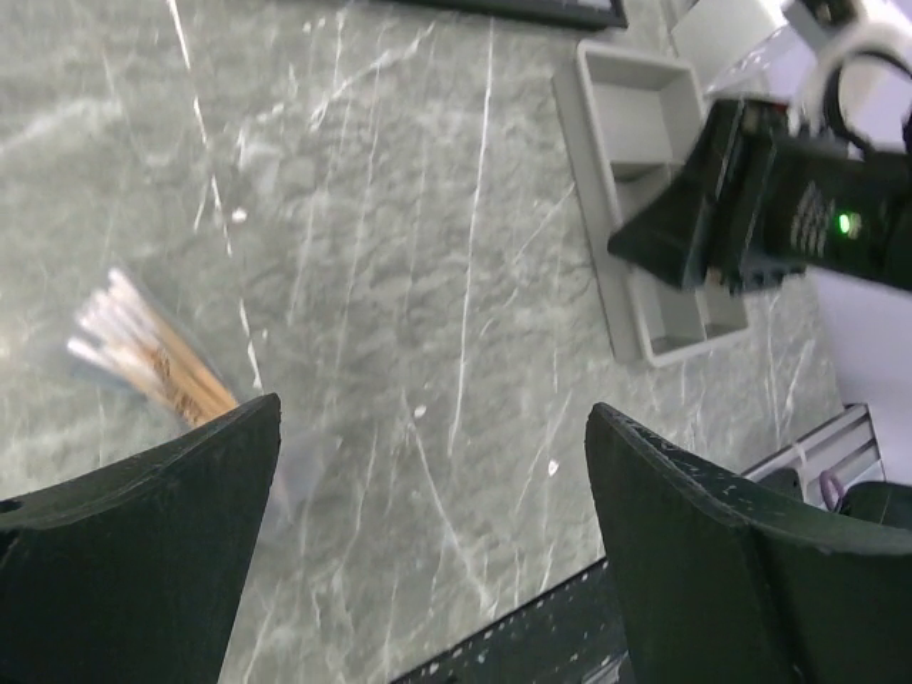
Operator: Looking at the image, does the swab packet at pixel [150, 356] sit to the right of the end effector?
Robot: nope
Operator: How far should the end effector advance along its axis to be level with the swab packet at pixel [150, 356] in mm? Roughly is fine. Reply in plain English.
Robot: Roughly 62 millimeters ahead of the tips.
